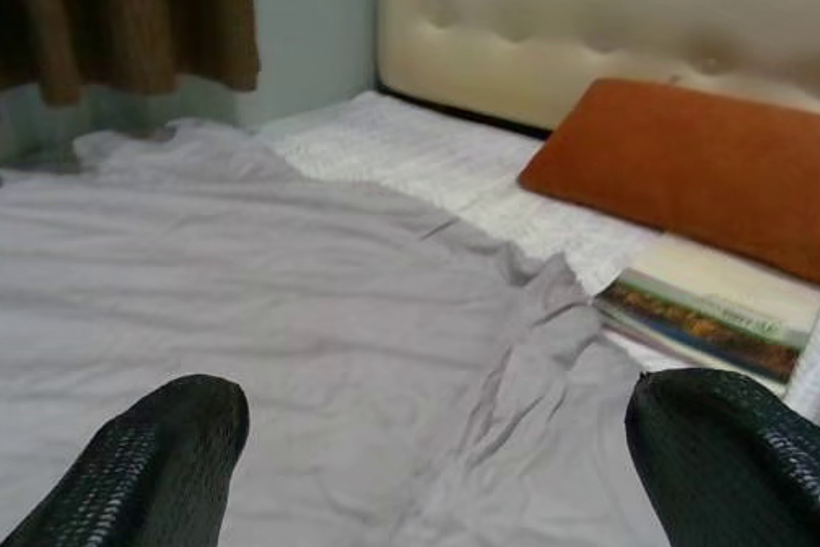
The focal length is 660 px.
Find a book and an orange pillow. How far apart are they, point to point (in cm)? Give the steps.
Book: pixel (716, 308), depth ≈ 71.5 cm
Orange pillow: pixel (669, 150), depth ≈ 85.5 cm
Gap in the image plane ≈ 21.5 cm
Depth gap = 85.5 - 71.5 = 14.0 cm
Distance = sqrt(gap in the image plane^2 + depth gap^2) = sqrt(21.5^2 + 14.0^2) = 25.7 cm
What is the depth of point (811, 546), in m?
0.06
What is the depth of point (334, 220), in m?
0.79
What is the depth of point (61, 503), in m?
0.07
